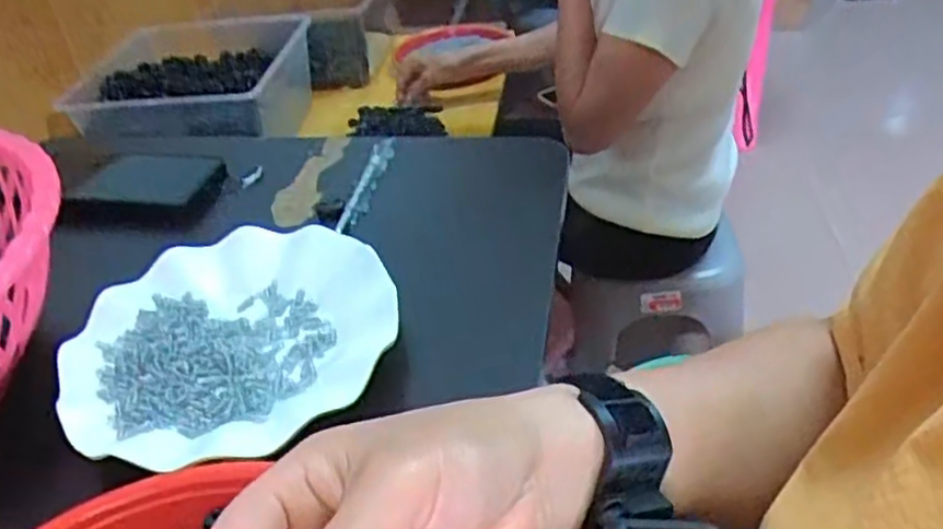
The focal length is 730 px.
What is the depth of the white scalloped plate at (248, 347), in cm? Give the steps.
Edge pixels: (56, 400), (398, 297)
True size ~ 20.9 cm
Apparent size = sqrt((398 - 56)**2 + (400 - 297)**2) = 357 px
Distance = focal length * true size / apparent size = 730 * 20.9 / 357 = 42.7 cm
